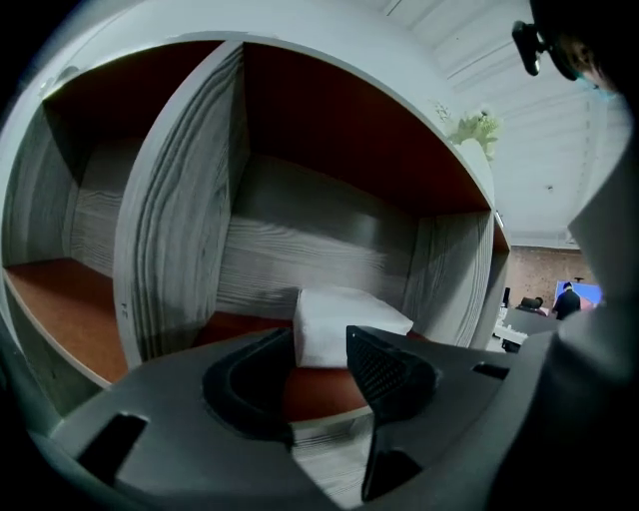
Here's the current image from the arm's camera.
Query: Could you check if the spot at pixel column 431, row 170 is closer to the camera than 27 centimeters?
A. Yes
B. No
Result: A.
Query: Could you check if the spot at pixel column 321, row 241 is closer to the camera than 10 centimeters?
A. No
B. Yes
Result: A.
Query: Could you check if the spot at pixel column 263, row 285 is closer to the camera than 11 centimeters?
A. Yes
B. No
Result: B.
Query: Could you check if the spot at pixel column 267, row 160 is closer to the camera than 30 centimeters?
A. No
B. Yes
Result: B.
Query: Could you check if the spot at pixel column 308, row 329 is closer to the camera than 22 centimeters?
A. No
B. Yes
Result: B.
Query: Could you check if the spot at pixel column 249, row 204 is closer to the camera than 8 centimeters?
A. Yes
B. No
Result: B.
